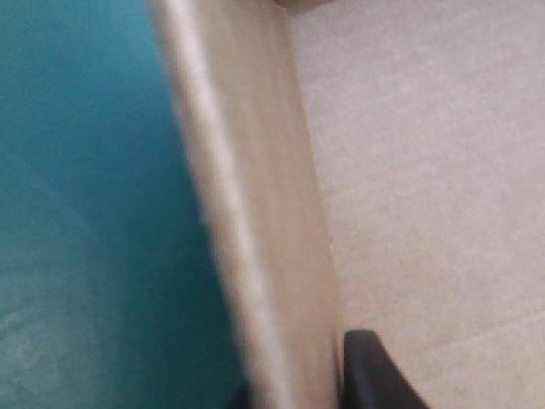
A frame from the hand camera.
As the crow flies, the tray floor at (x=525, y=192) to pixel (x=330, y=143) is 5.1 cm.
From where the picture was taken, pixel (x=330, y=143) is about 15.1 cm away.
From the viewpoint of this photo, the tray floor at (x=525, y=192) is 15.3 cm away.
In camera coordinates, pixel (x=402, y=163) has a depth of 15.2 cm.
